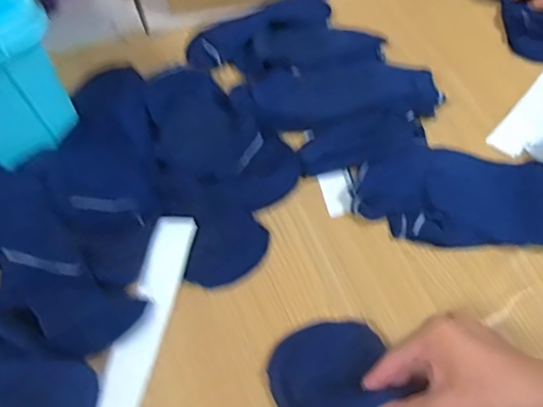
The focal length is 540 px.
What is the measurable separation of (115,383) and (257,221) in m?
0.179

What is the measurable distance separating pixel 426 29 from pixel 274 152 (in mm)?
289

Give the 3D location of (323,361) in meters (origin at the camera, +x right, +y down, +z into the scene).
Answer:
(0.043, 0.124, 0.418)

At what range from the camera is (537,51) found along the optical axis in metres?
0.629

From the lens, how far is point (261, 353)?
1.485ft

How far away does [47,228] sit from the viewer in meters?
0.508

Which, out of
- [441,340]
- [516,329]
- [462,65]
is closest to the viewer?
[441,340]

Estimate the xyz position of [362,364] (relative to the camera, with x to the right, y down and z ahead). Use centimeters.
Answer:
(7.3, 12.6, 41.4)

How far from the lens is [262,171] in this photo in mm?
550

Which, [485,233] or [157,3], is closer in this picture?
[485,233]

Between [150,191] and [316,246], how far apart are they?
16.4cm

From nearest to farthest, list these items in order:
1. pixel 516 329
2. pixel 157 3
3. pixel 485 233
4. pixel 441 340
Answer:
pixel 441 340 < pixel 516 329 < pixel 485 233 < pixel 157 3

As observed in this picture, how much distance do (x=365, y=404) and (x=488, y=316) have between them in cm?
14.1

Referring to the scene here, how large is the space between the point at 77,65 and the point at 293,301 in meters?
0.400

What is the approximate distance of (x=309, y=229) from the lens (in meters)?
0.522

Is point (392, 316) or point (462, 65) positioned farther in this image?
point (462, 65)

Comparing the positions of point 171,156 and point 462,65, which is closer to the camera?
point 171,156

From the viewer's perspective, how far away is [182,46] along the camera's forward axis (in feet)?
2.310

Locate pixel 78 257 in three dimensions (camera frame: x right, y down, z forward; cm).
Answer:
(-15.9, 4.6, 50.1)

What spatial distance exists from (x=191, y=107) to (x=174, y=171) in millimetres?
80

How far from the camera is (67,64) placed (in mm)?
684

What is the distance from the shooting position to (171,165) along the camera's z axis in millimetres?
552

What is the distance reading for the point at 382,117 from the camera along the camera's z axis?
0.583 m
